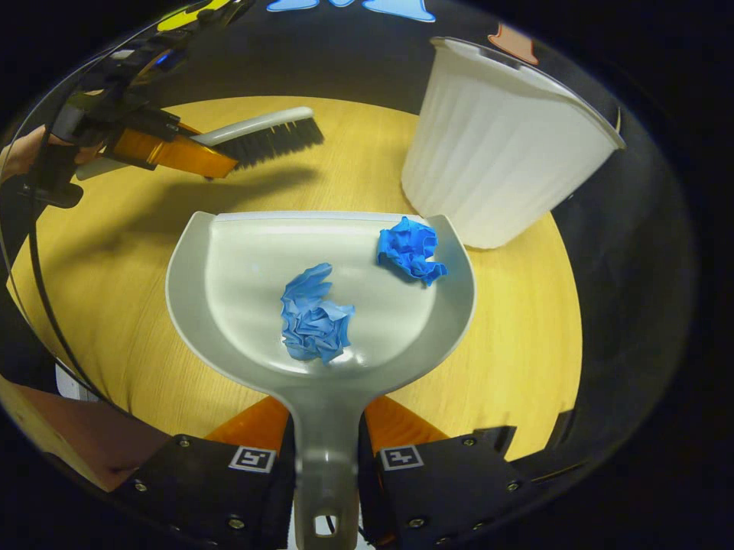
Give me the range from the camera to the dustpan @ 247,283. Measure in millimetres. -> 160 millimetres.
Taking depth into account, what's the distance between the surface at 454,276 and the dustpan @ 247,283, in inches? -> Around 5.9 inches.
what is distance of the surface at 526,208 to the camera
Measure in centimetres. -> About 19.1 centimetres from the camera.
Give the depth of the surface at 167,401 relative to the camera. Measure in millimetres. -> I'd estimate 138 millimetres.
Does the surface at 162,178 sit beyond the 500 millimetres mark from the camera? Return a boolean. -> false
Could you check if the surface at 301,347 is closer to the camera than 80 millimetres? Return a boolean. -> false
